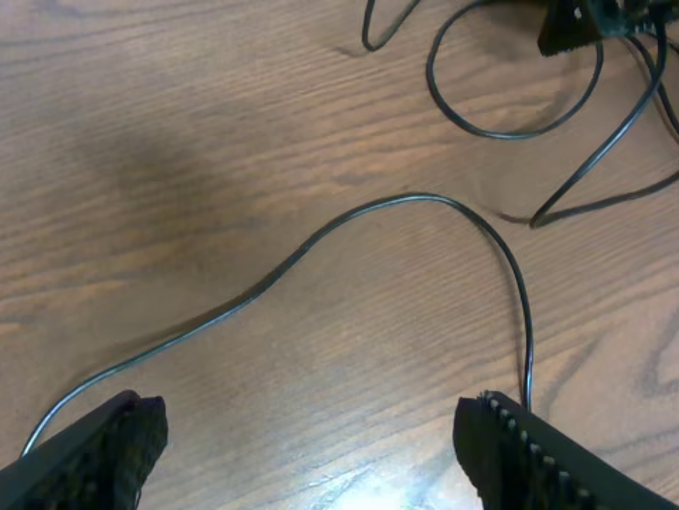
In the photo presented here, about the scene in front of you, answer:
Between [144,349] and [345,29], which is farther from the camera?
[345,29]

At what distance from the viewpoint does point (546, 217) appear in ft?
1.218

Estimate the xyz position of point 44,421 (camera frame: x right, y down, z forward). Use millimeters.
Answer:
(-186, 105, 278)

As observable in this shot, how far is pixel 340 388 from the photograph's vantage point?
31.1 cm

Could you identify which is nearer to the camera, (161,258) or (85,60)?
(161,258)

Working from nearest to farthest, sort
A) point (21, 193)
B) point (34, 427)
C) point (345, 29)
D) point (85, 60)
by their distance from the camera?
point (34, 427) < point (21, 193) < point (85, 60) < point (345, 29)

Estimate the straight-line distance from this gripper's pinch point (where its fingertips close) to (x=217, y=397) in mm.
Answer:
225

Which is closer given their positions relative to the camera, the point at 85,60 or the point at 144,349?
the point at 144,349

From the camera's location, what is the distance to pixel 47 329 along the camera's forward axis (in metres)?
0.294

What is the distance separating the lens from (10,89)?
0.340 metres

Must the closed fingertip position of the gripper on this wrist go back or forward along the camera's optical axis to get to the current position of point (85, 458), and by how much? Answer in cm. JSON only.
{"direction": "back", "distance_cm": 2.6}

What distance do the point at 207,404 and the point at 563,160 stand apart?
337 millimetres

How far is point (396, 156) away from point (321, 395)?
0.629 feet

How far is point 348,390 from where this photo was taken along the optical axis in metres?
0.312

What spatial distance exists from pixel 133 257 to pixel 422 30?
310mm

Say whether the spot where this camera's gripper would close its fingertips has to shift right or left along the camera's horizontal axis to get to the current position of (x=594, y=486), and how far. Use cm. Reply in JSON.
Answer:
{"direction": "right", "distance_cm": 4.0}

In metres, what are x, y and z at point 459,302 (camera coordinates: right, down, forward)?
(0.087, 0.035, 0.341)

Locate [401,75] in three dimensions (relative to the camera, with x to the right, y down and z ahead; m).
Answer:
(0.052, -0.152, 0.392)

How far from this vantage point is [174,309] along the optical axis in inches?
12.22

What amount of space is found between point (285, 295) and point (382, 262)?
0.076 meters

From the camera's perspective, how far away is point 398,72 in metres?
0.393

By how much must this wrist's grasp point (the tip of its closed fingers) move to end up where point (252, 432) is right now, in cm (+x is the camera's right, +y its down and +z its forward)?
(-5.0, 8.2, 20.0)

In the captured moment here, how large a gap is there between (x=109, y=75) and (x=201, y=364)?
0.790ft

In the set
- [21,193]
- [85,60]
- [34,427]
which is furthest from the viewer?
[85,60]

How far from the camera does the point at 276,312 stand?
32.0 centimetres

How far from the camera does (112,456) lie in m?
0.079

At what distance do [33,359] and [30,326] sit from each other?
22mm
